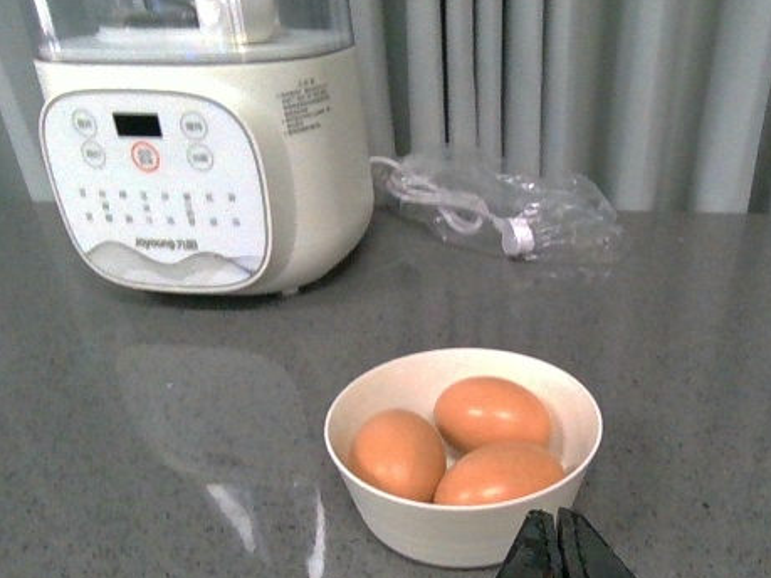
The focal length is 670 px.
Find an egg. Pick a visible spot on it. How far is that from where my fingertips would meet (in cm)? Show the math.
Where the fingertips would meet: at (536, 530), depth ≈ 10.0 cm
Egg: at (398, 451), depth ≈ 27.8 cm
Ahead = object depth - fingertip depth = 27.8 - 10.0 = 17.8 cm
Right of the fingertips ≈ -4.3 cm
Down from the fingertips ≈ 0.7 cm
Distance = √(ahead² + right² + down²) = √(17.8² + (-4.3)² + 0.7²) = 18.3 cm
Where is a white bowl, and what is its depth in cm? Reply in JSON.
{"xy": [435, 535], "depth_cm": 25.3}
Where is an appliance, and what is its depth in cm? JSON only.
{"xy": [204, 126], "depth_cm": 41.1}
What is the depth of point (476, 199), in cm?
60.2
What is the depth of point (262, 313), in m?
0.486
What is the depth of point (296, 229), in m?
0.463
